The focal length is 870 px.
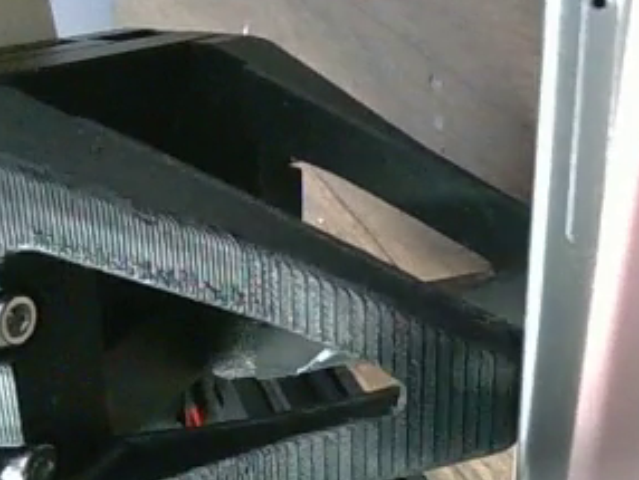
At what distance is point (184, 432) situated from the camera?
0.124 m

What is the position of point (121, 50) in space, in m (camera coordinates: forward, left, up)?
(0.148, 0.031, 0.031)

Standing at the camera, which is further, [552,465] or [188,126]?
[188,126]

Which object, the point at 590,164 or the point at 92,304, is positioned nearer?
the point at 590,164

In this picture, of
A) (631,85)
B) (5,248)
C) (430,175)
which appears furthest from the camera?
(430,175)

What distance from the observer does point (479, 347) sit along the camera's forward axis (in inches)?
4.00

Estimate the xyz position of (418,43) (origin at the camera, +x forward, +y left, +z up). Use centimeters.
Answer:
(19.1, -2.2, 4.3)

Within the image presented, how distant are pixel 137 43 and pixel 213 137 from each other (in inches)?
0.81

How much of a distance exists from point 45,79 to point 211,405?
0.244 m

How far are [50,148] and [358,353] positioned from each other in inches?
1.67

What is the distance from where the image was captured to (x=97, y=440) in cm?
12.6

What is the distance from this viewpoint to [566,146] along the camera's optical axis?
2.52 inches

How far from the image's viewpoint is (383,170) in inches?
5.87

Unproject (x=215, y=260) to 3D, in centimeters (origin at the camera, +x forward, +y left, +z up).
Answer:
(10.2, 1.1, -0.2)

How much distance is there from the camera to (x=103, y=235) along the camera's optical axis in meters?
0.103

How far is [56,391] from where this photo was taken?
11.8cm

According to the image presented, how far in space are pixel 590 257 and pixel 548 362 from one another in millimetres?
10

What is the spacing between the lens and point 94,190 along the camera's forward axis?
10.2 centimetres

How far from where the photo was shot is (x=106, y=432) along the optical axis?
0.128 m

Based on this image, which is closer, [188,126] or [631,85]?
[631,85]

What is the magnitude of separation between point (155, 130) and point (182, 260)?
0.196 feet

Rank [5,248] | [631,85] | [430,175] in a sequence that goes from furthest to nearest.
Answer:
1. [430,175]
2. [5,248]
3. [631,85]

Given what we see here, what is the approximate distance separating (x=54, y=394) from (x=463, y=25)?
4.08 inches
